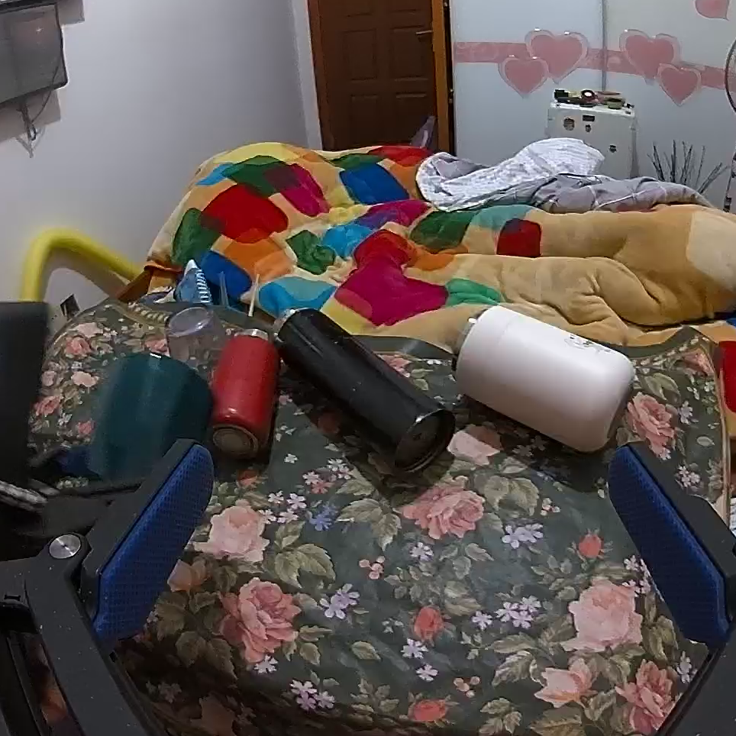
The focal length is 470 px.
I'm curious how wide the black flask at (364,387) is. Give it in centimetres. Just about 5.1 centimetres.
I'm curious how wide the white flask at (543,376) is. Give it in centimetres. Just about 8.1 centimetres.
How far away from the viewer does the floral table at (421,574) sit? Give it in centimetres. Around 29.1 centimetres.
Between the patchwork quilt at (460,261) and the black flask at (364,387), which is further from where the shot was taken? Probably the patchwork quilt.
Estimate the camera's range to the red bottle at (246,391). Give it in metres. Approximately 0.380 metres.
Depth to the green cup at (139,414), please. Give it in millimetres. Approximately 221 millimetres.
